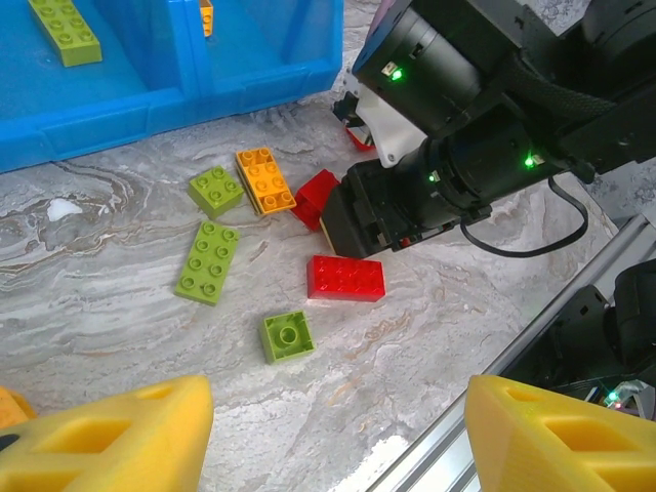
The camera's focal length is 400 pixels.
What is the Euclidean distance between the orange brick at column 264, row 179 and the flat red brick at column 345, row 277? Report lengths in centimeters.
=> ~10.9 cm
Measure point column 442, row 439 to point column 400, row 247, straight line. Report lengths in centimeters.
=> ~16.5 cm
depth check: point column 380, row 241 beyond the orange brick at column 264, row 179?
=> no
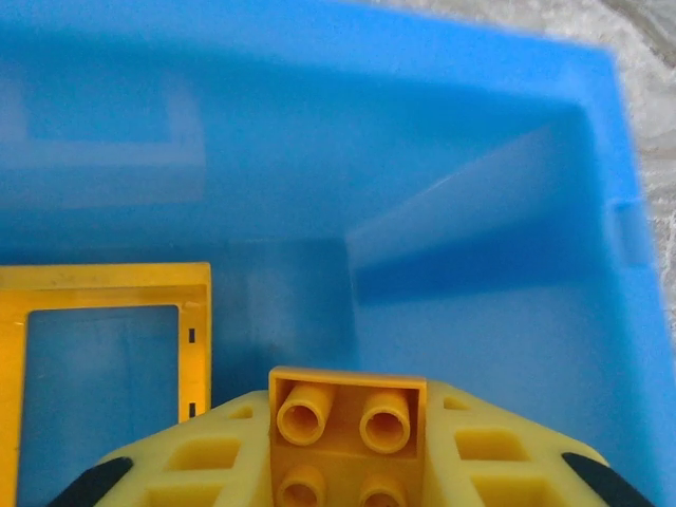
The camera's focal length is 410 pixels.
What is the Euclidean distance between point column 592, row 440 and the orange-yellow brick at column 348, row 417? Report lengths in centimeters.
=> ~4.6 cm
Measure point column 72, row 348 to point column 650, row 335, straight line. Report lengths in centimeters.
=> ~14.9 cm
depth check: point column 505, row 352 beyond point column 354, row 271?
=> no
